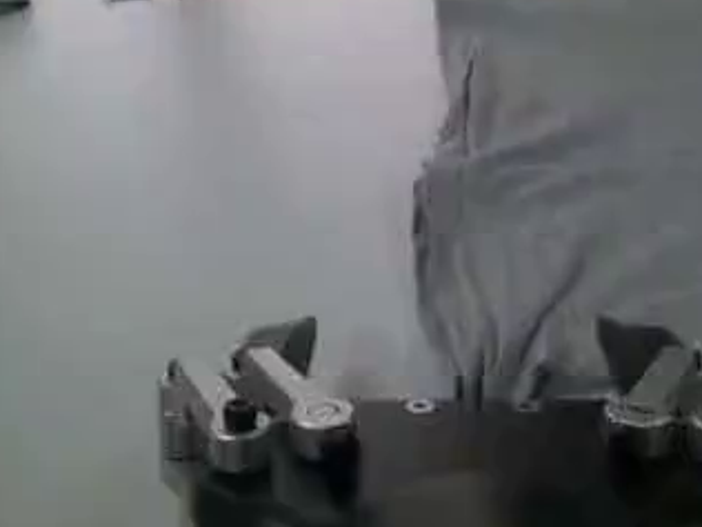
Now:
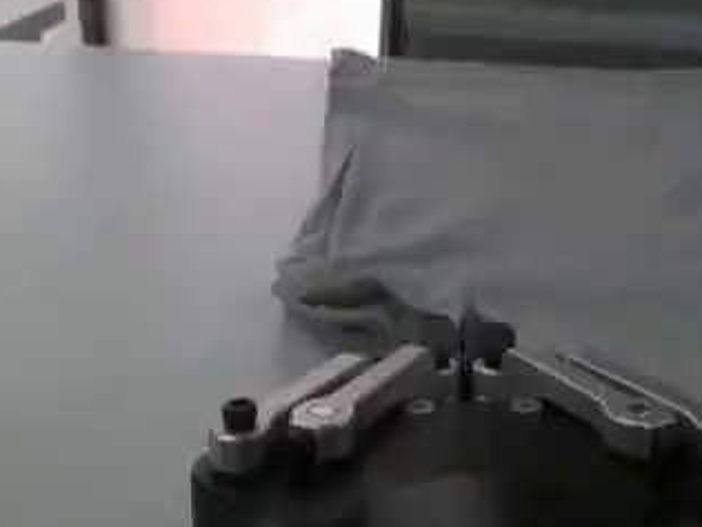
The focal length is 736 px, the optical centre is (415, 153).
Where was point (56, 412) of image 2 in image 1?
[261, 306]
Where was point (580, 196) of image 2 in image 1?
[699, 80]
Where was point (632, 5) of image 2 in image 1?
out of view
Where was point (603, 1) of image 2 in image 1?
out of view
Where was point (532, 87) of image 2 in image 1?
out of view
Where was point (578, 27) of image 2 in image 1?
out of view
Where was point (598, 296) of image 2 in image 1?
out of view
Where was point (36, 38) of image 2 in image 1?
out of view
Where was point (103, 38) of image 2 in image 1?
out of view
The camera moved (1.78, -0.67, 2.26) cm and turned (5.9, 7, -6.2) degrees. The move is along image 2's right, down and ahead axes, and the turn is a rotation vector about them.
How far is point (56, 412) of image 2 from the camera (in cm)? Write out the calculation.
In image 1: (261, 306)
Lens distortion: small
With the camera's turn undone = (261, 306) rotated by (-5.9, -7, 6.2) degrees = (138, 370)
Shift in x = 138 - 56 = 82 px
Pixels from centre = 138 - 415 = -277 px
Depth = (focal length · move right - pixels from centre · move ahead) / shift = (736 · 1.78 - (-277) · 2.26) / 82 = (1310.08 - (-626.02)) / 82 = 1936.1 / 82 = 23.6 cm
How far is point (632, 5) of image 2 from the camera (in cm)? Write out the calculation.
In image 1: out of view, so can't triangulate
Estimated depth ≈ 125.3 cm
